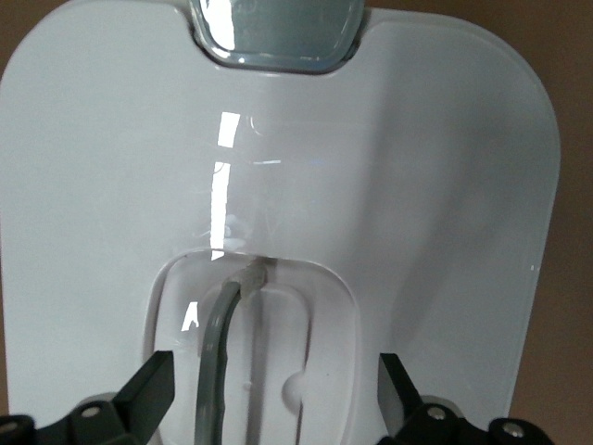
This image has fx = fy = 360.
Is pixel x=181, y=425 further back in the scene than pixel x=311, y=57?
Yes.

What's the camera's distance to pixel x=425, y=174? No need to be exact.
Approximately 15 cm.

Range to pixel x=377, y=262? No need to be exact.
Approximately 16 cm.

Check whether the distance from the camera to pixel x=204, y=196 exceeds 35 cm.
No.

